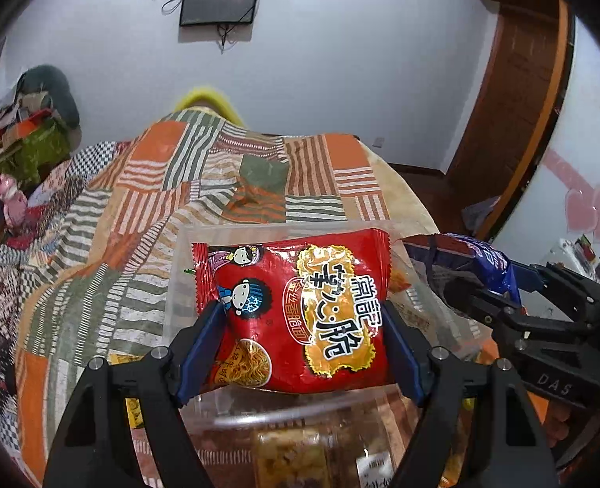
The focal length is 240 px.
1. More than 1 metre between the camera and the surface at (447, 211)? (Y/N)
Y
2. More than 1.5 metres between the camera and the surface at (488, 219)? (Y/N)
N
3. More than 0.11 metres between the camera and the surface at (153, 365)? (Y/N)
N
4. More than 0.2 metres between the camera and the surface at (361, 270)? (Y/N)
N
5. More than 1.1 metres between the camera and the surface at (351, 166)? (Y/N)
N
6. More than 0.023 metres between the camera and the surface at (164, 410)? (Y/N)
Y
